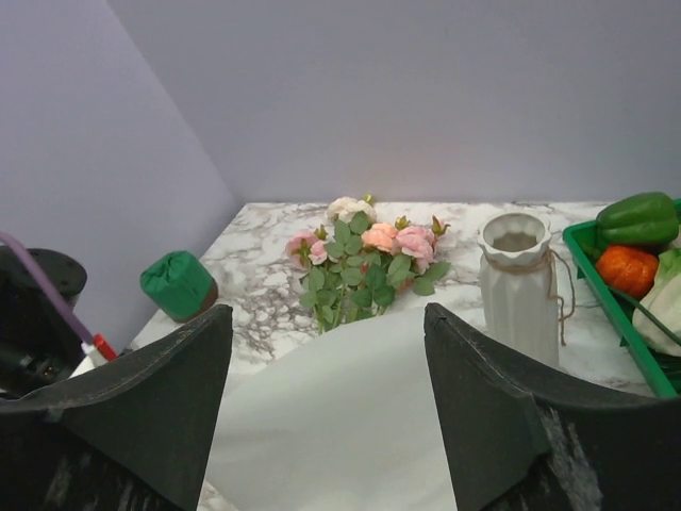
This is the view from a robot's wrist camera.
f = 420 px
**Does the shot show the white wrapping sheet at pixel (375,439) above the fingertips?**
No

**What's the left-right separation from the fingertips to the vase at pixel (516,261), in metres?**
0.173 metres right

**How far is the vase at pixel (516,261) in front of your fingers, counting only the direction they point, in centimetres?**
About 17.2 centimetres

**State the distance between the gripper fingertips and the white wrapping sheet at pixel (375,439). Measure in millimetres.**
About 427 millimetres

